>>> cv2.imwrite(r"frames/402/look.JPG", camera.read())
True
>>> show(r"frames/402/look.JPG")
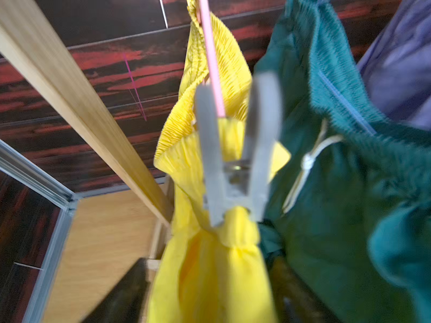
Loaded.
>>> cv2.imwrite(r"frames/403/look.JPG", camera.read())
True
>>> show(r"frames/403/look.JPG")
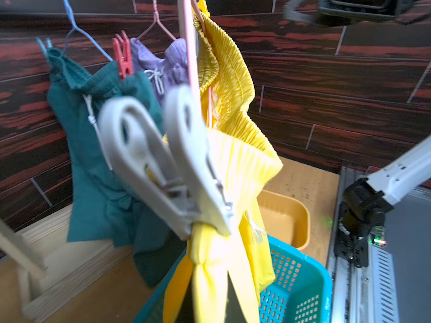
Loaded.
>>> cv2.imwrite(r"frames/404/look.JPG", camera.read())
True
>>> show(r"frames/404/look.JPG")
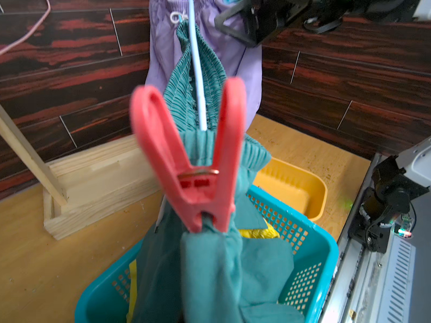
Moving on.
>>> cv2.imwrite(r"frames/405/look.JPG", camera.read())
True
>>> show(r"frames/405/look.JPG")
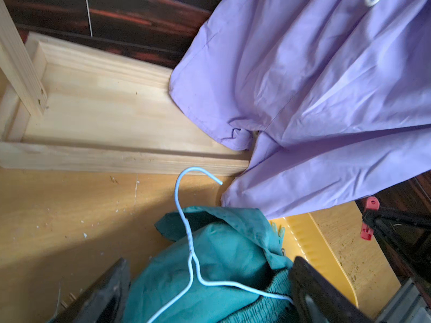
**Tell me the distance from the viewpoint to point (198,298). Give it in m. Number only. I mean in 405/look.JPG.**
0.181

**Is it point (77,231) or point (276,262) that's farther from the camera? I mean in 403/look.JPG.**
point (77,231)

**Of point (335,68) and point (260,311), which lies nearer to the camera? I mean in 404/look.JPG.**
point (260,311)

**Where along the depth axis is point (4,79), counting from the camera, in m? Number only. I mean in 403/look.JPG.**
0.376

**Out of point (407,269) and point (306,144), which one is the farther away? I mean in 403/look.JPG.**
point (306,144)

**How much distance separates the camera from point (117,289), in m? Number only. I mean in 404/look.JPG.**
0.069

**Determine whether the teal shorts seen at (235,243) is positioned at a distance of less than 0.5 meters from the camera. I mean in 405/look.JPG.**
yes

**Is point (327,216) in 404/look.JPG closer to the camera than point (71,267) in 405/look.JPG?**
no

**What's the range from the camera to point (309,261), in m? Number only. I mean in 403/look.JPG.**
0.354

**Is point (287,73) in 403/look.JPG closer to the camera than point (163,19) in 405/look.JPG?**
no

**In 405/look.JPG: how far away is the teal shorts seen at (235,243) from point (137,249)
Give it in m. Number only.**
0.171

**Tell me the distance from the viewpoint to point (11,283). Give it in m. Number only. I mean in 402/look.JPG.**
0.414

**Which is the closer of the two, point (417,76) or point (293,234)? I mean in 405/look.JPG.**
point (417,76)

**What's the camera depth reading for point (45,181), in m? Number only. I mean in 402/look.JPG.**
0.499

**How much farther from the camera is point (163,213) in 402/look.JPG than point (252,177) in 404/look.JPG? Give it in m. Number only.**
0.310

